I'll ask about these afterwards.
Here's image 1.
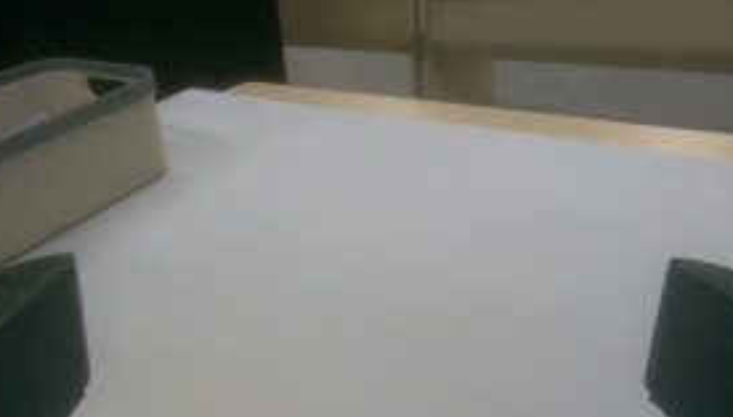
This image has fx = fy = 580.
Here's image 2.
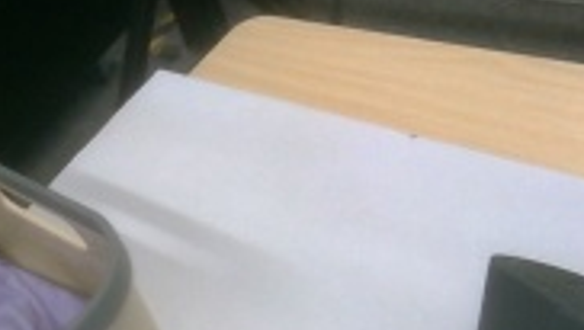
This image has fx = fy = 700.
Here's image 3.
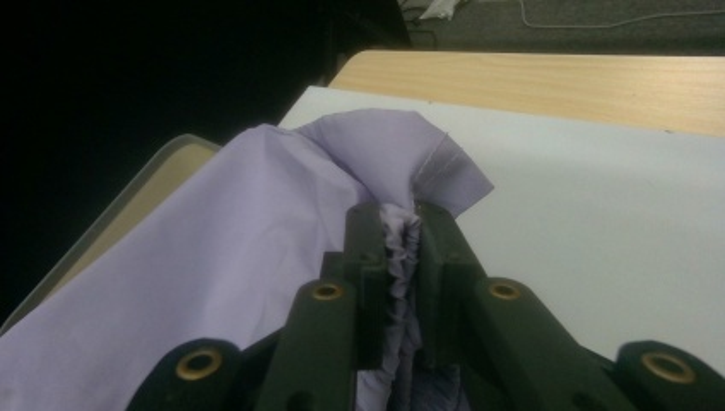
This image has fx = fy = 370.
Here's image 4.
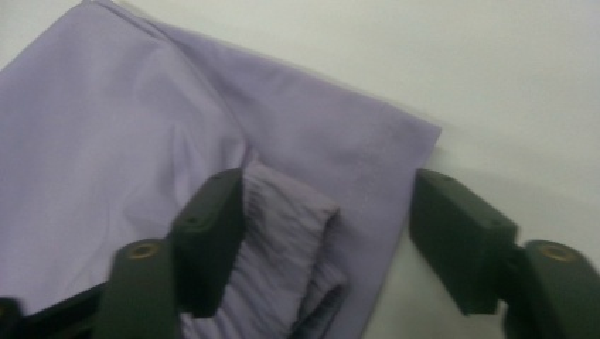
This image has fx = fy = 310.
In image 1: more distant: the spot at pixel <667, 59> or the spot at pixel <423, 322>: the spot at pixel <667, 59>
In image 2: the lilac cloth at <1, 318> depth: 0.4 m
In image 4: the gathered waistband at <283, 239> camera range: 0.1 m
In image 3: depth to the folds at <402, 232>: 0.1 m
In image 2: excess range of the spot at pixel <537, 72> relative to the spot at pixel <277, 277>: 0.1 m
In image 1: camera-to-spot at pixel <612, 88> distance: 2.3 m
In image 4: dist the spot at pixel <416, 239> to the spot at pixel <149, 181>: 0.1 m
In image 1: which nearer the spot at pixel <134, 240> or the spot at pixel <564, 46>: the spot at pixel <134, 240>
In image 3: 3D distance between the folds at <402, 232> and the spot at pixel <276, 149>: 0.1 m
